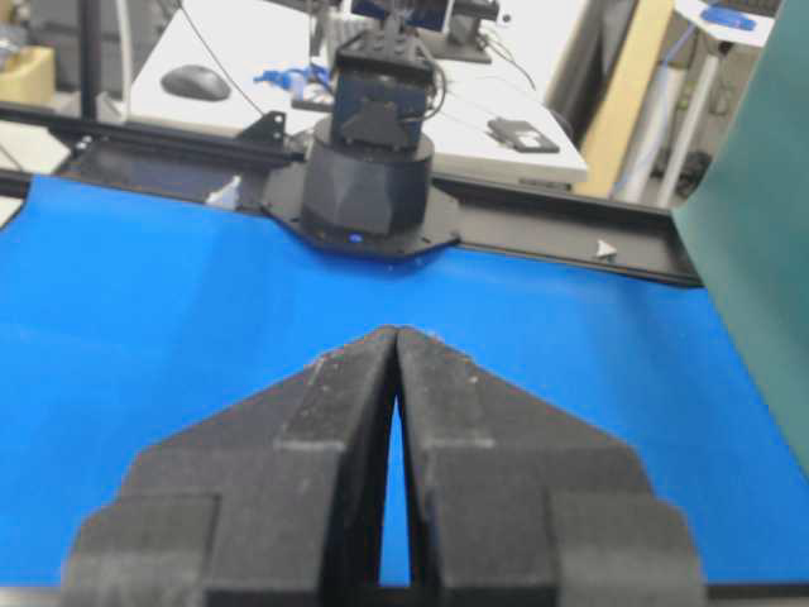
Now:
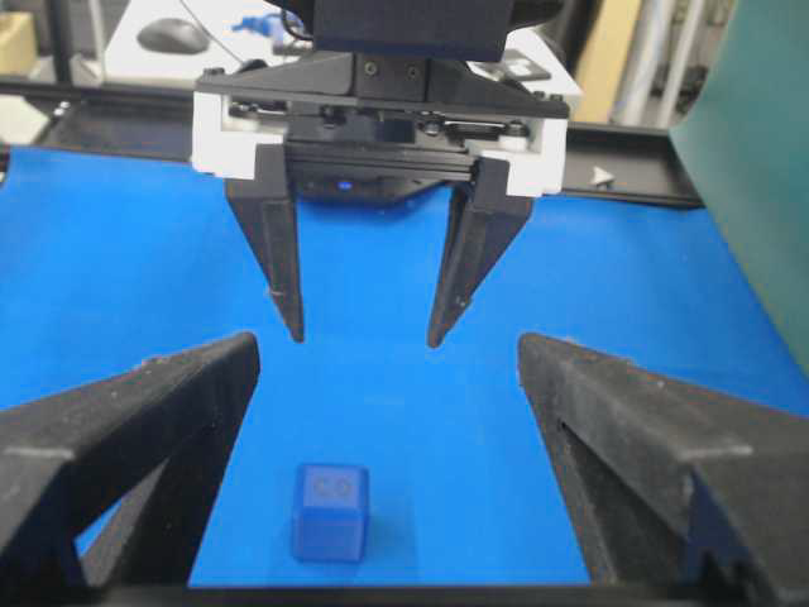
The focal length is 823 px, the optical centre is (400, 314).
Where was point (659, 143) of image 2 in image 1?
[661, 222]
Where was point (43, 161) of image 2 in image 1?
[63, 191]
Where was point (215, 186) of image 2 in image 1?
[232, 229]
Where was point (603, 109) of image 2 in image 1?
[605, 185]
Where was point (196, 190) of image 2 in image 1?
[213, 231]
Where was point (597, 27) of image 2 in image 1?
[603, 107]
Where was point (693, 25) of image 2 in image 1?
[696, 113]
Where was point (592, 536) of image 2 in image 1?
on the gripper
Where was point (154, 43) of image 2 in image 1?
[178, 88]
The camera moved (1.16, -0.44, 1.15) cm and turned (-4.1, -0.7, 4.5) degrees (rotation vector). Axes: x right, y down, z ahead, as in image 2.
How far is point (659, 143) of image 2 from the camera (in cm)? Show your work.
Same point in image 1: (661, 222)
Lens distortion: small
Without the rotation = (661, 222) rotated by (4.1, 0.7, -4.5) degrees = (665, 140)
Parallax in x = 665 − 659 = 6 px, too small to triangulate
Depth by eye ≈ 94.1 cm
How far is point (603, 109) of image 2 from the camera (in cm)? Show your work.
Same point in image 1: (605, 185)
Lens distortion: small
Without the rotation = (605, 185) rotated by (4.1, 0.7, -4.5) degrees = (606, 107)
Parallax in x = 606 − 603 = 3 px, too small to triangulate
Depth by eye ≈ 271.9 cm
